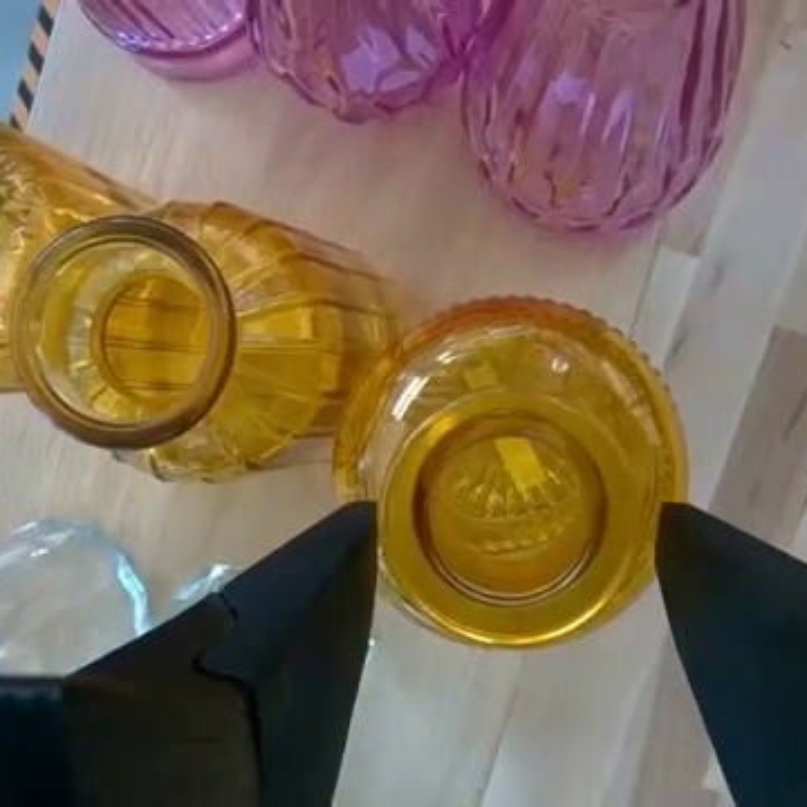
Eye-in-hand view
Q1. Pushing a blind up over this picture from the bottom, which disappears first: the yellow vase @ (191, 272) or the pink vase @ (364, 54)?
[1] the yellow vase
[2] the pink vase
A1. 1

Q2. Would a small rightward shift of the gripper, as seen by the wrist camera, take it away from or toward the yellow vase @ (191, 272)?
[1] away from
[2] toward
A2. 1

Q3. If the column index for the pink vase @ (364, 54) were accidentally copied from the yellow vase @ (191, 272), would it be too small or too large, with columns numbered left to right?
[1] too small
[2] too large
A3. 1

